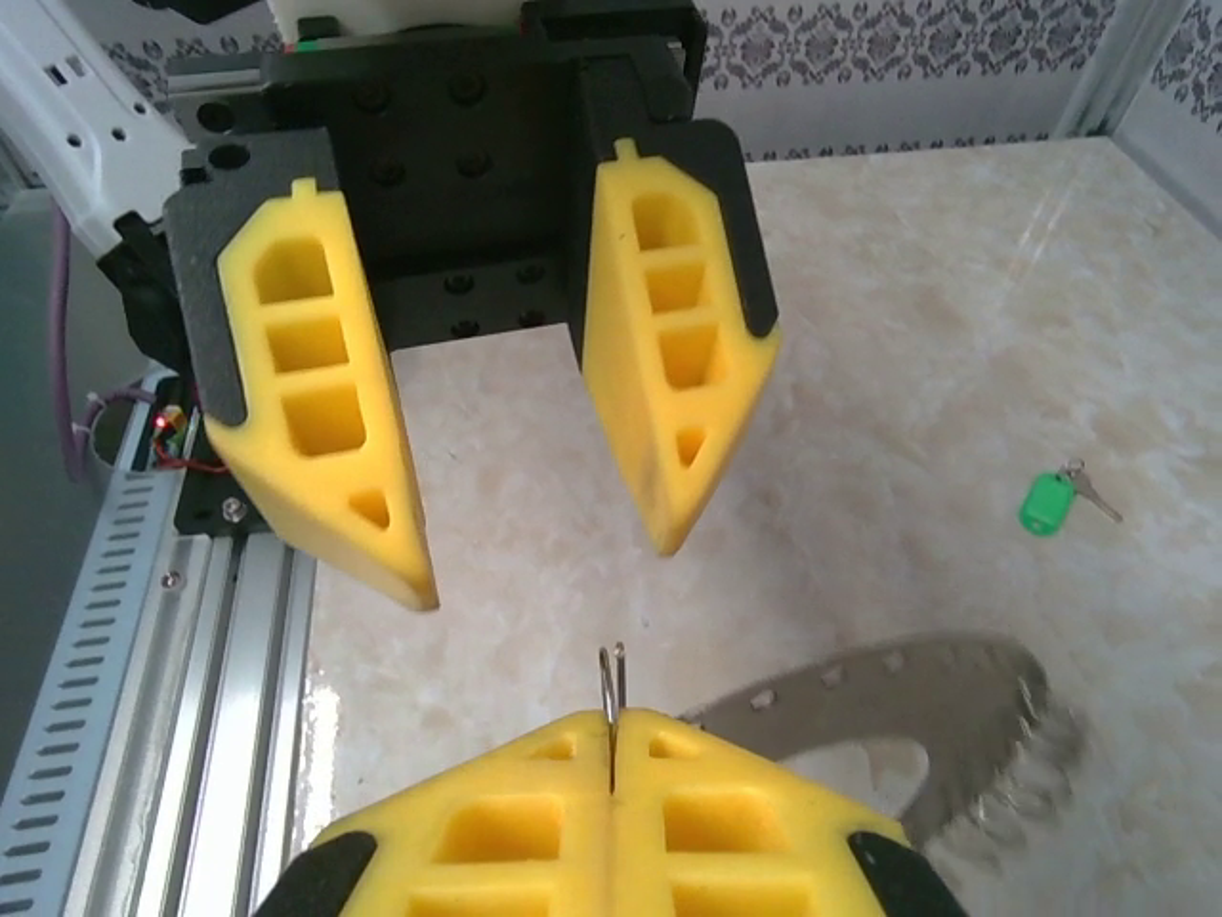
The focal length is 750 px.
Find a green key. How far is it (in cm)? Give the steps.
Position in the image: (1051, 497)
Opposite edges: (1027, 494), (1068, 513)
Apparent span = sqrt((1068 - 1027)^2 + (513 - 494)^2) = 45 px
True span ≈ 2.5 cm
Distance = focal length * true span / apparent span = 750 * 2.5 / 45 = 41.7 cm
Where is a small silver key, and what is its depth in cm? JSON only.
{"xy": [1075, 469], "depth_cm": 46.0}
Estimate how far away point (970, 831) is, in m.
0.333
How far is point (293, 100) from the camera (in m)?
0.124
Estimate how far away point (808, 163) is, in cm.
68.0
